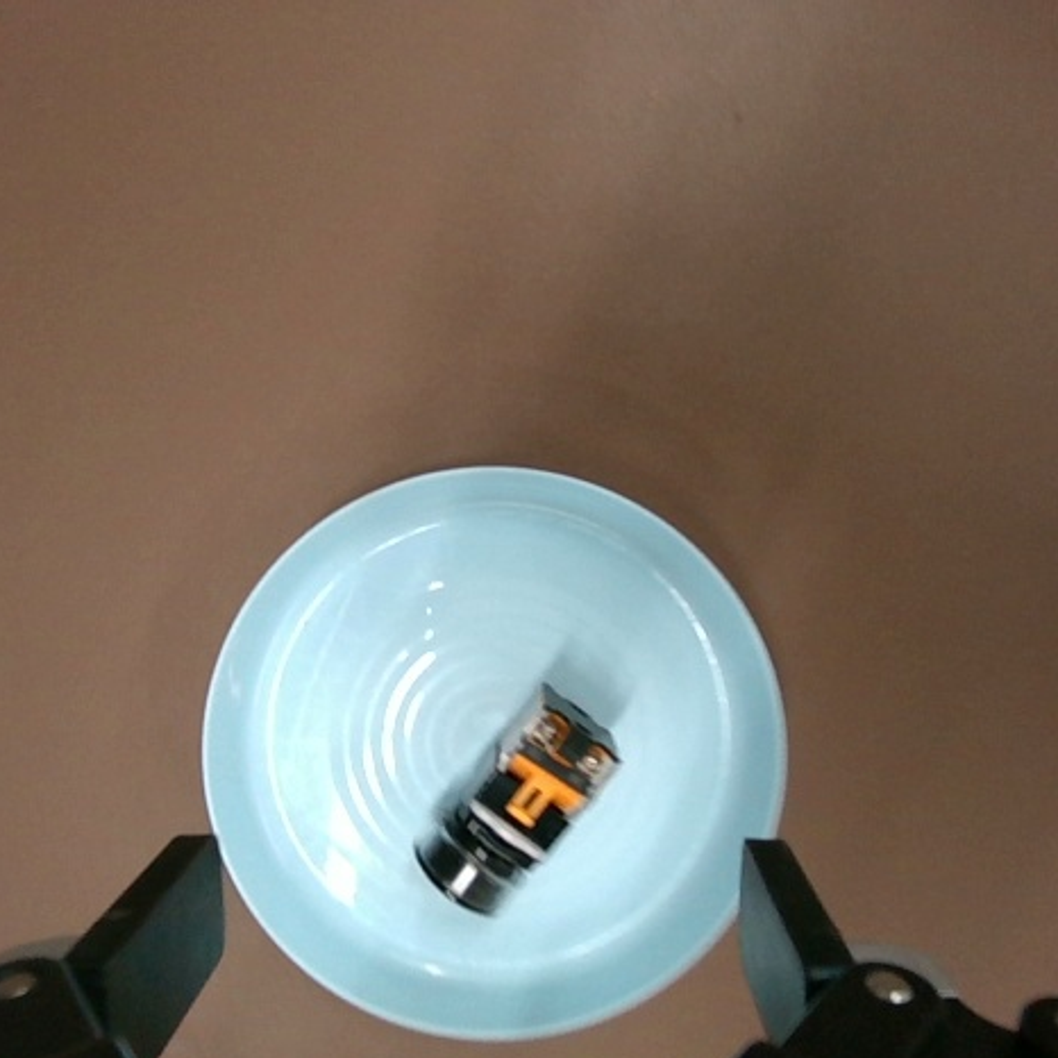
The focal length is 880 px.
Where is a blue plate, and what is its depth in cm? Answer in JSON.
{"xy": [294, 684], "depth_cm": 28.9}
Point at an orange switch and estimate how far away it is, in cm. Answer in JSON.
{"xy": [521, 809], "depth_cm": 26.3}
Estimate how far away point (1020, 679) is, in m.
0.298
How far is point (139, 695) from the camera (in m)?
0.298
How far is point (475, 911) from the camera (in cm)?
27.1
